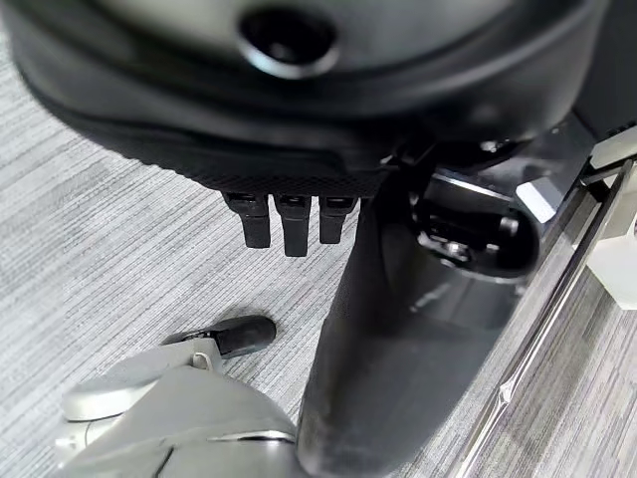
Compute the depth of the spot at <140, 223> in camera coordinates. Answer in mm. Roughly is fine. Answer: about 579 millimetres
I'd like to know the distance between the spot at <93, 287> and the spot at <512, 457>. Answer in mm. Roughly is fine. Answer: about 994 millimetres
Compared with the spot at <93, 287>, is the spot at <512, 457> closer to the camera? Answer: no
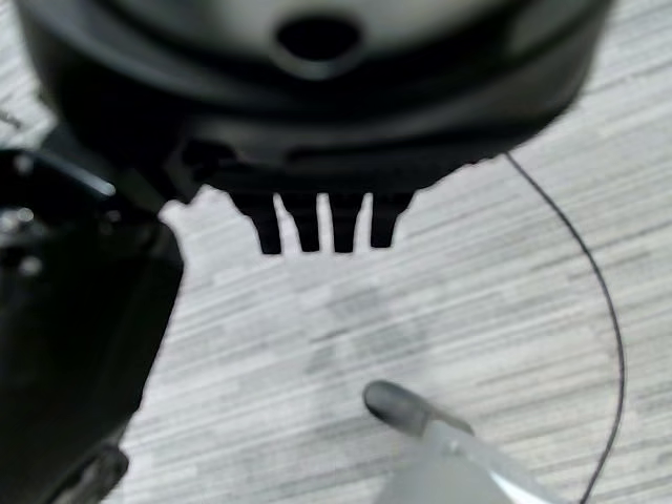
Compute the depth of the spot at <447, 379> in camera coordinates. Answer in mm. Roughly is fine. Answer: about 573 millimetres
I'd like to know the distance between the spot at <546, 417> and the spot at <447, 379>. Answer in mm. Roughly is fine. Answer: about 162 millimetres
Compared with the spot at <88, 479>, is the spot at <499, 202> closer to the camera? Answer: no
